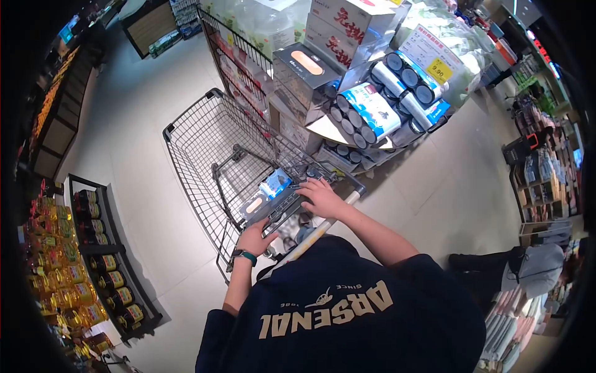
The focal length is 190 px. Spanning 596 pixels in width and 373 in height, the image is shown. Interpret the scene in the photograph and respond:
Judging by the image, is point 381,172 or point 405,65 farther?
point 381,172

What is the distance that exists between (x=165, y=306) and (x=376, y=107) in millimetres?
1940

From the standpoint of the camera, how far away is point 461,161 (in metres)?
1.63

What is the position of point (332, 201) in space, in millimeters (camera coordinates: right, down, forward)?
(73, 37, 507)

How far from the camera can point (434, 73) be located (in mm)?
327

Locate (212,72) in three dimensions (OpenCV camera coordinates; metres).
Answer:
(-0.928, -1.141, 1.481)

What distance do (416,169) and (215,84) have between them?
2090 mm

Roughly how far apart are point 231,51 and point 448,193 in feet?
6.74

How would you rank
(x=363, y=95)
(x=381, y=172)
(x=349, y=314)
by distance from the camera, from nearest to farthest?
(x=349, y=314) < (x=363, y=95) < (x=381, y=172)

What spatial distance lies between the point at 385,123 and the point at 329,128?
0.17 metres

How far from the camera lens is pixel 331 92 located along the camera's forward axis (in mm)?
486

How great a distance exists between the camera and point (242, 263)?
0.44 m

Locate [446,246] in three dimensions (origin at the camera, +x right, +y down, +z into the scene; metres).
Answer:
(1.361, 0.572, 1.414)

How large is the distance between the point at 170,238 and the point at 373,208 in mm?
1850

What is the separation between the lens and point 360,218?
0.46 meters

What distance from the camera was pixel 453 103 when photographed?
1.368 ft

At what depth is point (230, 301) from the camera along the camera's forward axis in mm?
383

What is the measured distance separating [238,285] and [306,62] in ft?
1.85

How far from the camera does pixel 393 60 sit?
367 mm

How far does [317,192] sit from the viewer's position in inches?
20.76

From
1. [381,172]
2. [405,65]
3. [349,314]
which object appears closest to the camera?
[349,314]

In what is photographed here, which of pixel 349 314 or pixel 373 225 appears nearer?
pixel 349 314

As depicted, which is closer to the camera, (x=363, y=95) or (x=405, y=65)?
(x=405, y=65)
